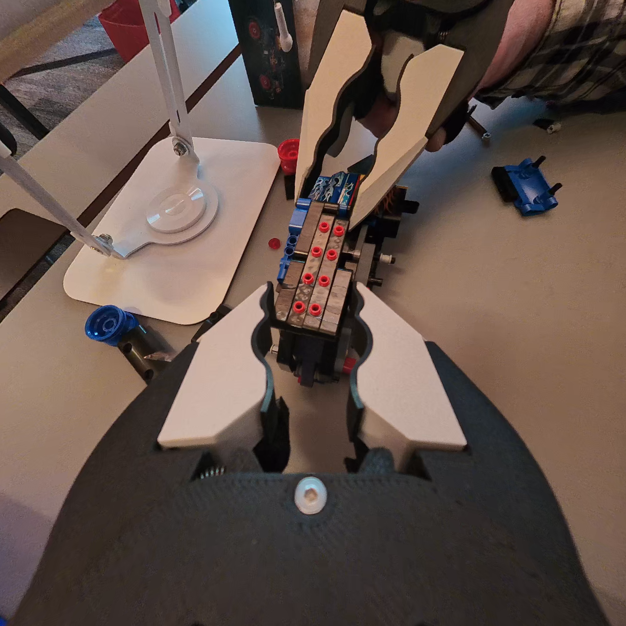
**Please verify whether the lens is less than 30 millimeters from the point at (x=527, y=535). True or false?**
false

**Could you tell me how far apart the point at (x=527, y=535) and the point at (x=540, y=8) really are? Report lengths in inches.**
11.5 inches

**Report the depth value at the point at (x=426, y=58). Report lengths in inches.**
5.4 inches

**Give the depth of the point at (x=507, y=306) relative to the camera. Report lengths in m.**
0.205 meters

